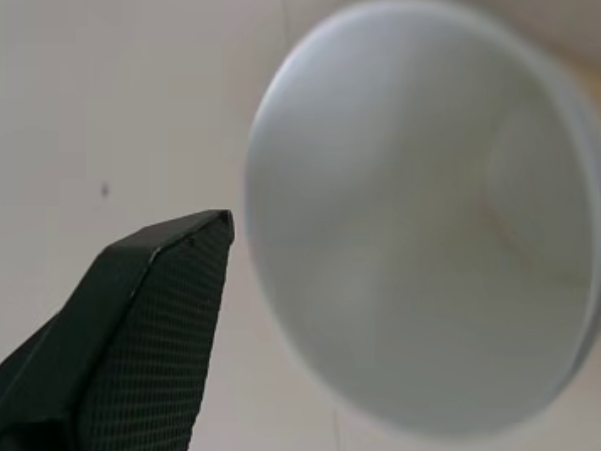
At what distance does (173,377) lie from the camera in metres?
0.08

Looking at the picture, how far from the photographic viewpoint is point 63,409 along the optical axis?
6.1cm

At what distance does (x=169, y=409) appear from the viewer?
0.08 metres

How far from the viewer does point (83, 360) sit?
6.5cm

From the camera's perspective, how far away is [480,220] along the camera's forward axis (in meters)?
0.16

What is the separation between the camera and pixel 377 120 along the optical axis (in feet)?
0.44

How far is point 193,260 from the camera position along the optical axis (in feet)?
0.29

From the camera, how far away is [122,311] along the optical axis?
7.0 cm

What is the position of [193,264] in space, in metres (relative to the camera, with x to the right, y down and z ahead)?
(-0.014, 0.005, 0.089)

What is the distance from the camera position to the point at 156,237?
0.09 metres
